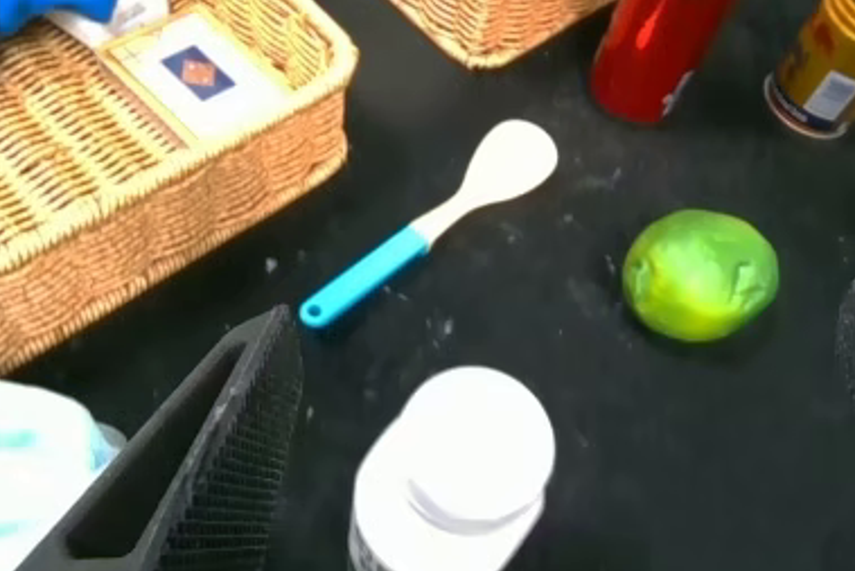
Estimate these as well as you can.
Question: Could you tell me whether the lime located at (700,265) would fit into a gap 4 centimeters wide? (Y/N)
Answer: N

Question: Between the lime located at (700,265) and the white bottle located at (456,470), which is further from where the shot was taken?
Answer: the lime

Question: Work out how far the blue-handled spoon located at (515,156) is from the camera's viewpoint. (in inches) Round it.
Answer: about 16 inches

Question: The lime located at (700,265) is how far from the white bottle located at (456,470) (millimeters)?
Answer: about 208 millimeters

